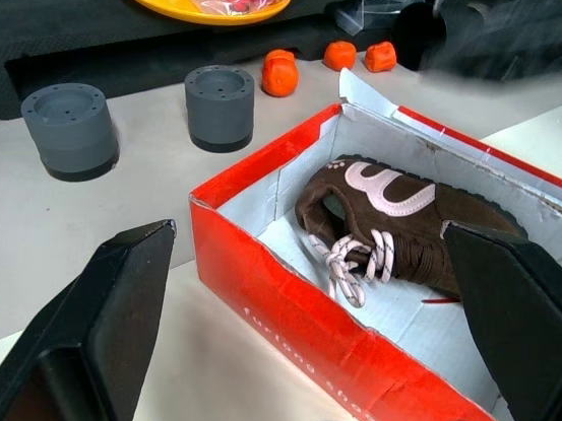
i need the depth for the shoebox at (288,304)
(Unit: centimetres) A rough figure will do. 21 cm.
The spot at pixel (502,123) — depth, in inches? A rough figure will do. 18 in.
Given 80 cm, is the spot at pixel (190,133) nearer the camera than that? Yes.
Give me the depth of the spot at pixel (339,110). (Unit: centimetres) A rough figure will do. 30 cm.
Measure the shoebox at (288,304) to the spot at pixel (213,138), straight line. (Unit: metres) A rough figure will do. 0.21 m.
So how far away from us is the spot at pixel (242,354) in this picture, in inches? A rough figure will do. 10 in.
